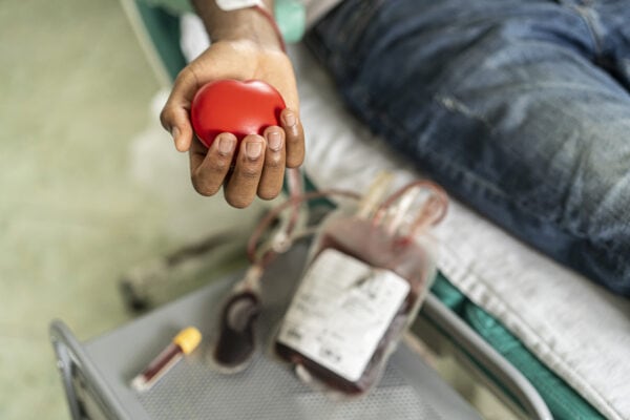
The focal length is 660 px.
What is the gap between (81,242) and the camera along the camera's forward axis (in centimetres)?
143

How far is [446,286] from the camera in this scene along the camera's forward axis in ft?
2.59

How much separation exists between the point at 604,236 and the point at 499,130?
0.17m

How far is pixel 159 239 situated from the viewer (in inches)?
56.5

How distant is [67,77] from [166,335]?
1290 millimetres

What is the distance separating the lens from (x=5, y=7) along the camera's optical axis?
82.0 inches

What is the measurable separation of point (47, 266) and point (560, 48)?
1086 mm

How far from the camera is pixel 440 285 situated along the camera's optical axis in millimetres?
794

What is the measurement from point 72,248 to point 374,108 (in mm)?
842

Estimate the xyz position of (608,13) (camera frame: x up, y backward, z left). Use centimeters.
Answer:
(26, -87, -39)

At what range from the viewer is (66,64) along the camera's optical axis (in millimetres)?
1888

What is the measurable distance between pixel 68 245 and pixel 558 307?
3.49 feet

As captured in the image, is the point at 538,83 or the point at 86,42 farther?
the point at 86,42

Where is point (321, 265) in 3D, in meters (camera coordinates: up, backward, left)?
(-0.06, -0.77, -0.01)

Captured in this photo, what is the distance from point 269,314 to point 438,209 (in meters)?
0.25

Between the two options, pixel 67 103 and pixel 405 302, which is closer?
pixel 405 302

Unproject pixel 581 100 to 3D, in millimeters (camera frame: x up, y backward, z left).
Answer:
(127, -756, -307)

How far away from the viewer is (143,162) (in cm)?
132

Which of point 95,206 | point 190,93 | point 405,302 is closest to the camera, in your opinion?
point 190,93

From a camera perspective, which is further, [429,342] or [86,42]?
[86,42]

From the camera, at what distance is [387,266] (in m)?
0.76

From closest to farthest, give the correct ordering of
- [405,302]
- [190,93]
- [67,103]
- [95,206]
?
[190,93] → [405,302] → [95,206] → [67,103]

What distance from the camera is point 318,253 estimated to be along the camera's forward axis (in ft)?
2.64
